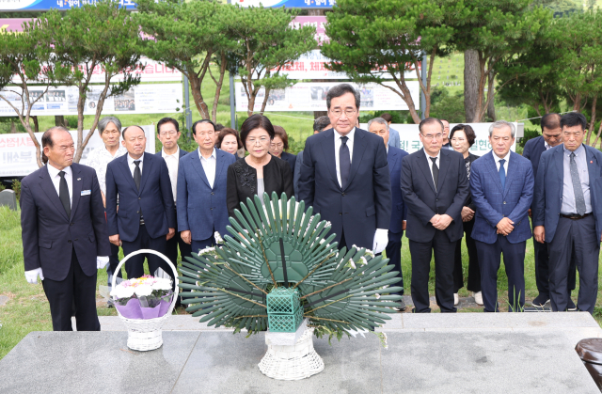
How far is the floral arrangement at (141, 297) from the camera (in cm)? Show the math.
Edge pixels: (110, 293), (172, 293)
True size: about 27.6 cm
Apparent size = 172 - 110 = 62 px
Focal length: about 560 px
Depth = focal length * true size / apparent size = 560 * 27.6 / 62 = 249.3 cm
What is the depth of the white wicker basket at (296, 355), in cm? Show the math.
Edge pixels: (259, 370), (316, 351)
True size: about 23.5 cm
Apparent size = sqrt((316 - 259)^2 + (370 - 351)^2) = 60 px
Depth = focal length * true size / apparent size = 560 * 23.5 / 60 = 219.3 cm
